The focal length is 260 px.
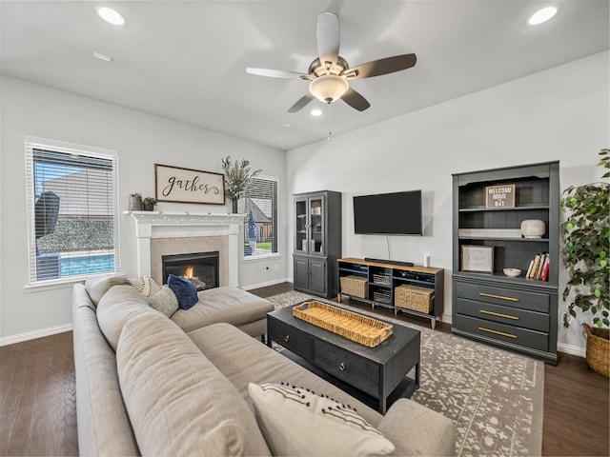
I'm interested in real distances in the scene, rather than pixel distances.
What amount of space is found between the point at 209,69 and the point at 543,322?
417 centimetres

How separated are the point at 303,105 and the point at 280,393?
8.42ft

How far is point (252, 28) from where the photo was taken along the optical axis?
2164 mm

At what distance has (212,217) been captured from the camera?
14.4ft

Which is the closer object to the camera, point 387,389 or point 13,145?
point 387,389

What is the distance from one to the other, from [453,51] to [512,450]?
312cm

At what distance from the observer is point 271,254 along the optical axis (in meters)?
5.56

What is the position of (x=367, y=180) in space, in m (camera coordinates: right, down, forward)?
(1.05, -0.81, 4.41)

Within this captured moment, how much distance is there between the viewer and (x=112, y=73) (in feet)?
9.20

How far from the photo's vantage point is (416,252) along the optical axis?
12.5ft

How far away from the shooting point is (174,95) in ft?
10.8

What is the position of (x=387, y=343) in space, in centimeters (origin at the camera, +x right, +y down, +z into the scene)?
(59, 82, 187)

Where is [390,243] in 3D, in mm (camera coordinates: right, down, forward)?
(1343, 233, 4117)

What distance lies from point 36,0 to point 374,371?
350cm

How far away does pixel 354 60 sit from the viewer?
2.57 m

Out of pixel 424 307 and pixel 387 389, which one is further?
pixel 424 307

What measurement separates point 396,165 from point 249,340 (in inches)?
131

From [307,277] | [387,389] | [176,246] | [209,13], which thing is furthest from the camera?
[307,277]

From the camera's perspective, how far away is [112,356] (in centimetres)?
119

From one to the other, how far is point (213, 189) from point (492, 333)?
172 inches

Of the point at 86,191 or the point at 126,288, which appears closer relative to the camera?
the point at 126,288

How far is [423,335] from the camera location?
308cm

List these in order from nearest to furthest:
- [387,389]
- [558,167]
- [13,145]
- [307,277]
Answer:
1. [387,389]
2. [558,167]
3. [13,145]
4. [307,277]
